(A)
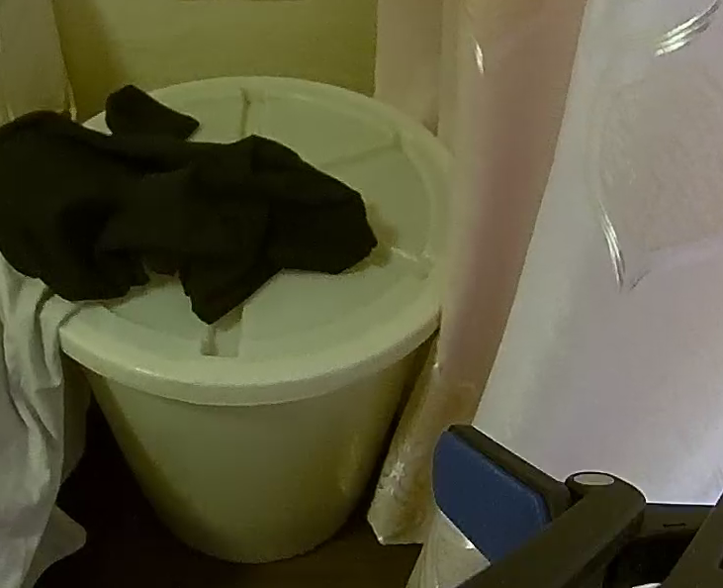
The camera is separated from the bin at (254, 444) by 80 centimeters.
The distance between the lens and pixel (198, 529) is 101 centimeters.
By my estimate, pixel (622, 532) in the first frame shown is 8 centimeters from the camera.
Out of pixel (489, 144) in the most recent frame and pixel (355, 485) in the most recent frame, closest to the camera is pixel (489, 144) in the most recent frame.
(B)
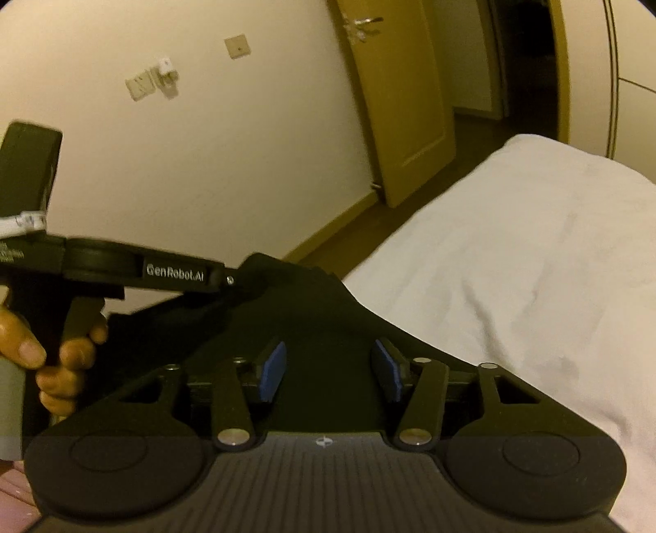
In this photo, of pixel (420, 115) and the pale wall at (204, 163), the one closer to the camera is the pale wall at (204, 163).
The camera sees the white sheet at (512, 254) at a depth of 43 centimeters.
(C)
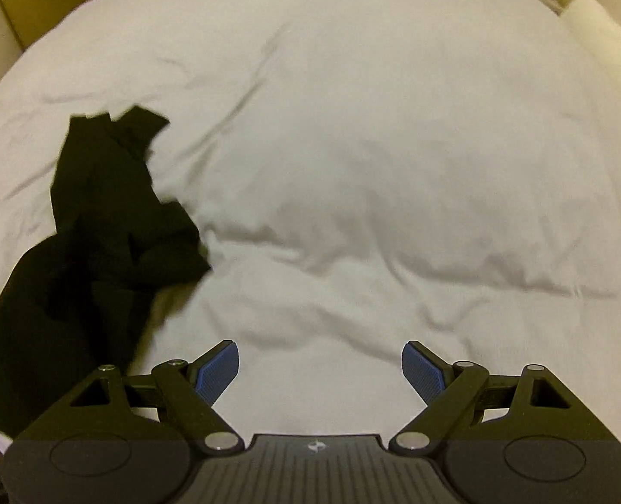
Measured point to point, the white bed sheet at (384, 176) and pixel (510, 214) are 17 centimeters apart.
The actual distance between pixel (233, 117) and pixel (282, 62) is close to 13 centimeters.
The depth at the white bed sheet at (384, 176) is 38 centimeters.
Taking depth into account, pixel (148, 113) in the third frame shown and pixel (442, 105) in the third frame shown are 45 centimeters apart.
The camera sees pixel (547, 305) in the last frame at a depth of 29 centimeters.
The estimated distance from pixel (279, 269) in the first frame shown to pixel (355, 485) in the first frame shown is 43 centimeters.
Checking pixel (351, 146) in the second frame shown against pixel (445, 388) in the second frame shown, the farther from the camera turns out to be pixel (351, 146) in the second frame shown.
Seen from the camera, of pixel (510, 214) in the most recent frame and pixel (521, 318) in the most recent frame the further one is pixel (510, 214) in the most recent frame.
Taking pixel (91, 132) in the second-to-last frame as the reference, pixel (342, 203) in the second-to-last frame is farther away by 86 centimeters.
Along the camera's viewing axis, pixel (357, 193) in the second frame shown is 162 centimeters out.
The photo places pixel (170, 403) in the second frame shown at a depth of 7 centimeters.
